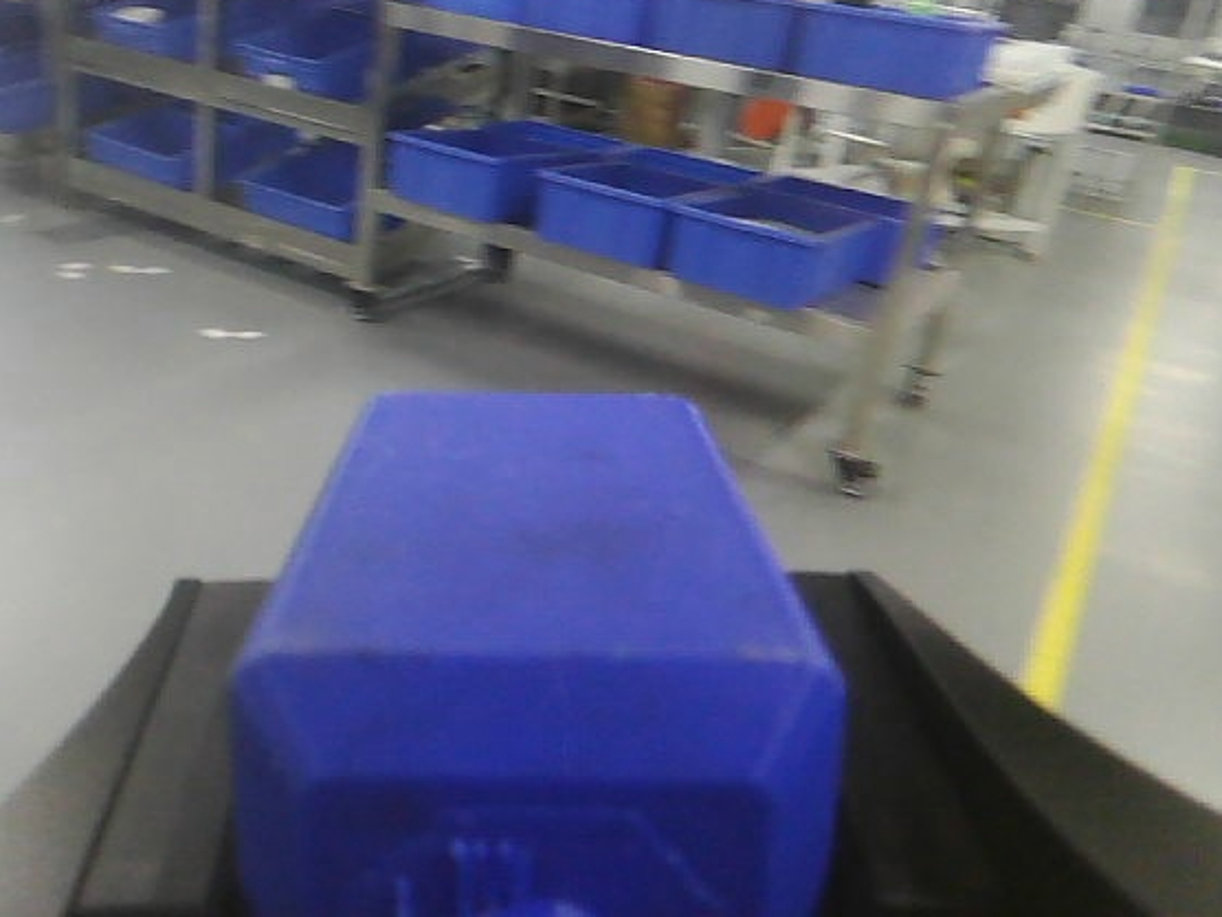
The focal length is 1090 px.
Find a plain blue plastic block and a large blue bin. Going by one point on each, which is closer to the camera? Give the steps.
Plain blue plastic block: pixel (537, 685), depth ≈ 7.3 cm
Large blue bin: pixel (473, 174), depth ≈ 248.7 cm
Depths: 7.3 < 248.7
Answer: plain blue plastic block
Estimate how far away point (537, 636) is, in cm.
7.6
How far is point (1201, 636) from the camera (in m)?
2.012
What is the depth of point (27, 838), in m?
0.077
